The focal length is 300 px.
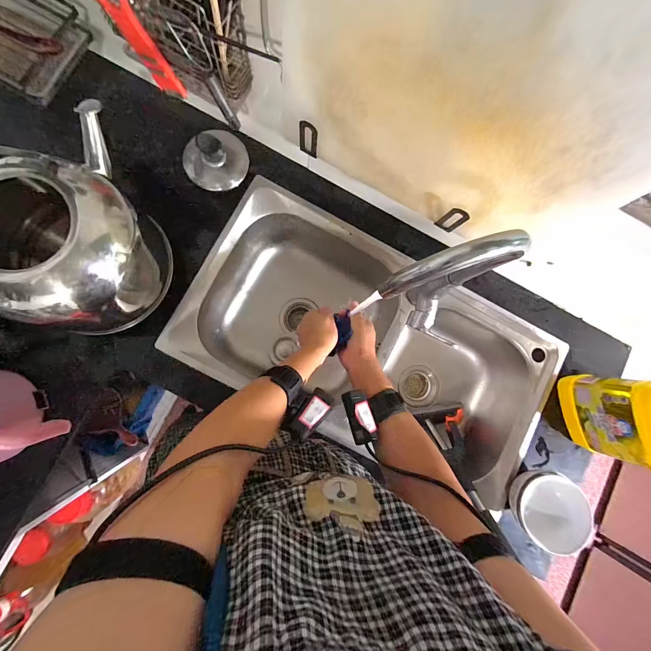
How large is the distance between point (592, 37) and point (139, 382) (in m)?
1.199

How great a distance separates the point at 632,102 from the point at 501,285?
0.406 m

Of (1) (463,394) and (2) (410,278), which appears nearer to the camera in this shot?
(2) (410,278)

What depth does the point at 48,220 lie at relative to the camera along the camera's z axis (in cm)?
53.5

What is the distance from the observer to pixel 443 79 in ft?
1.028

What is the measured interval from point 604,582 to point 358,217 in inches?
64.04

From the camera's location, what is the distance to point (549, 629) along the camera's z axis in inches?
9.11

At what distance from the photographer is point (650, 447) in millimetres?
469

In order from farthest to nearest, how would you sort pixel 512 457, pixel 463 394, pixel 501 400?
pixel 463 394, pixel 501 400, pixel 512 457

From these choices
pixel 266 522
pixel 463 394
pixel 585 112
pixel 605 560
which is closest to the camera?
pixel 266 522

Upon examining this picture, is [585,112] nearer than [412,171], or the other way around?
[585,112]

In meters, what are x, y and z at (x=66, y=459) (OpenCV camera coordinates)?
(-0.668, 0.345, 0.785)

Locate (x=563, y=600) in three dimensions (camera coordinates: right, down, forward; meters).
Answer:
(0.965, 1.115, 1.233)

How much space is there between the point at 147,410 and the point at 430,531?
104.5 cm

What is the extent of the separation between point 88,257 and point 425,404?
76.5 cm

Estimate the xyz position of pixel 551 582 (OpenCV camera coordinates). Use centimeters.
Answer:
(92.6, 105.3, 124.8)

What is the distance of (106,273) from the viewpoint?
0.434m

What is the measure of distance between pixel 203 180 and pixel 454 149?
0.485 metres

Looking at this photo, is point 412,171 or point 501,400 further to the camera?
point 501,400

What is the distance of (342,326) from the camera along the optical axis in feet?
1.683

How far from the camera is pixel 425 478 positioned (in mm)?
379

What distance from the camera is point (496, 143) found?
34.8 centimetres

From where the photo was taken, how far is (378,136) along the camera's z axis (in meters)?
0.405
